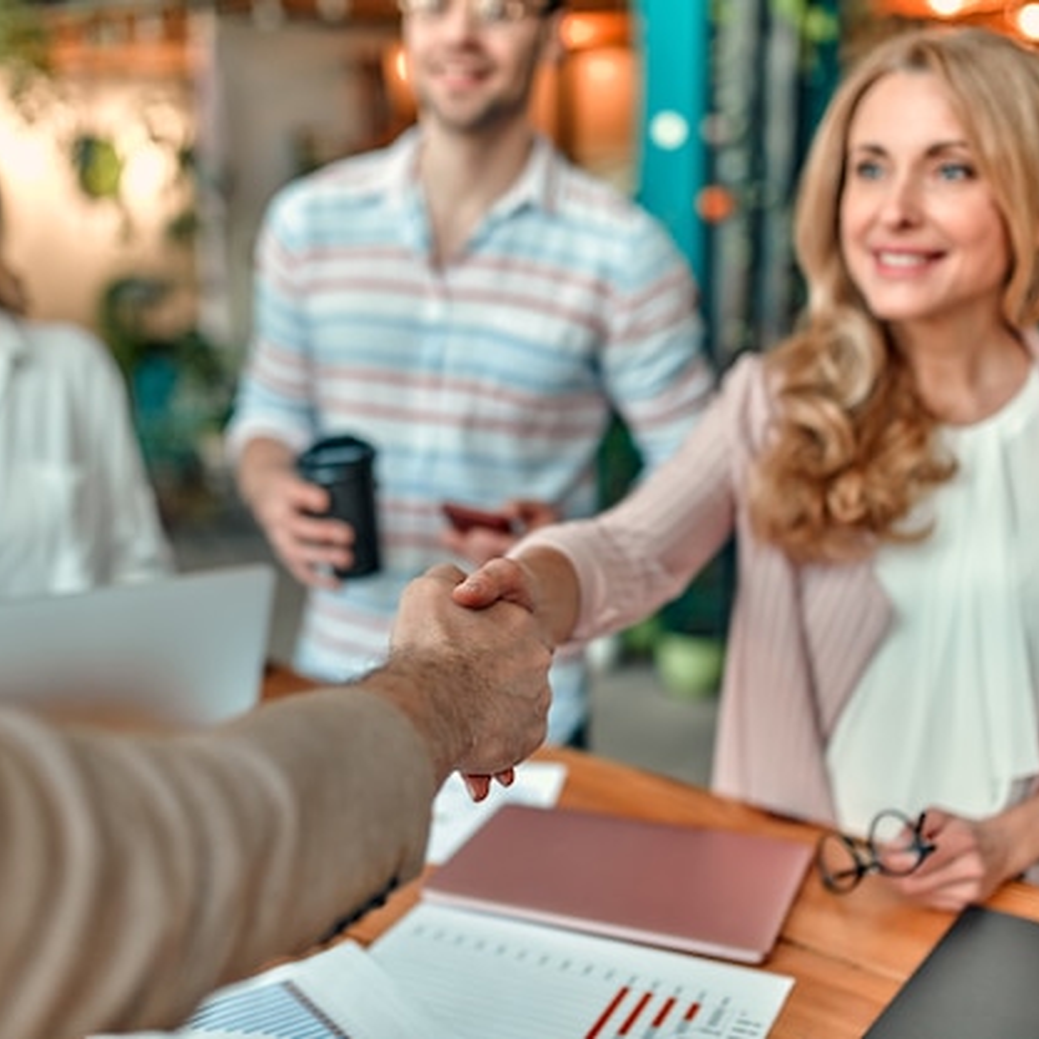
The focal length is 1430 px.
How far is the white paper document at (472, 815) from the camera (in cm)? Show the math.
Opposite edges: (428, 841), (566, 769)
True size ≈ 20.0 cm
Apparent size = √((566 - 428)² + (841 - 769)²) = 156 px
Distance from the camera = focal length · true size / apparent size = 1430 · 20.0 / 156 = 183.3 cm
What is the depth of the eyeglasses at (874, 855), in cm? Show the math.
Opposite edges: (819, 876), (935, 844)
True size ≈ 13.3 cm
Apparent size = √((935 - 819)² + (876 - 844)²) = 120 px
Distance from the camera = focal length · true size / apparent size = 1430 · 13.3 / 120 = 158.5 cm
